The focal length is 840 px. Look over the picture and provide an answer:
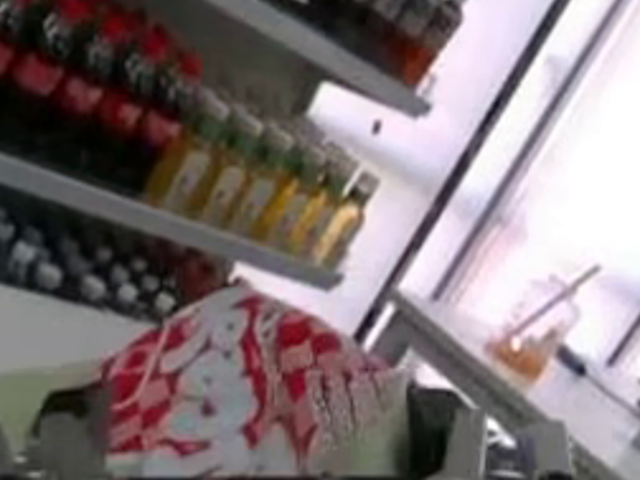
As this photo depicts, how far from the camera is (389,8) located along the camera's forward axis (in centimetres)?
142.5

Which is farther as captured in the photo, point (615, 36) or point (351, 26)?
point (615, 36)

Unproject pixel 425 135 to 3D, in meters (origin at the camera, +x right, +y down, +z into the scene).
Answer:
(0.295, -0.301, 2.468)

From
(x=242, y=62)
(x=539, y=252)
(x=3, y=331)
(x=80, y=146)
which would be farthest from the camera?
(x=539, y=252)

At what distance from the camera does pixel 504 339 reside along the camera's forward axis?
144.5 cm

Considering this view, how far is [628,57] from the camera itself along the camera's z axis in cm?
278.7

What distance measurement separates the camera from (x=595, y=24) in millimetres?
2637

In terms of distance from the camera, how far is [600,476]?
45.99 inches

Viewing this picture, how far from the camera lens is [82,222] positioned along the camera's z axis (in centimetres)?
148.8

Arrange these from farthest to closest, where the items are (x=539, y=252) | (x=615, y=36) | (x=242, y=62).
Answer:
(x=539, y=252)
(x=615, y=36)
(x=242, y=62)

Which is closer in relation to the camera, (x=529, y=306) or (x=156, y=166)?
(x=156, y=166)

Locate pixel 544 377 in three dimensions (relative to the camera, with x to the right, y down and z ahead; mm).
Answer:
(375, 231, 1502)

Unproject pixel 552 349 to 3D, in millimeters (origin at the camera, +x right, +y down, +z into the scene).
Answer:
(367, 174, 1421)

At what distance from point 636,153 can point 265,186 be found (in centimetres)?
203.1

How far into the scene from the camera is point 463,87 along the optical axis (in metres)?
2.459

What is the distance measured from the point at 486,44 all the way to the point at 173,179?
4.602 feet

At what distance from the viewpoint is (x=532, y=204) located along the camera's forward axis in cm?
286.9

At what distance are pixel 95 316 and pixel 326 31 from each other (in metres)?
0.865

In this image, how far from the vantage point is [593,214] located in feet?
10.111

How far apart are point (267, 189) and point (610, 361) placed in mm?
2508

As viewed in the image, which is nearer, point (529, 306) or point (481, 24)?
point (529, 306)

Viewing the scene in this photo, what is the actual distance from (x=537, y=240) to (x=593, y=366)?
3.979 ft

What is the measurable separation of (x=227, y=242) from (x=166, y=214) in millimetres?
131
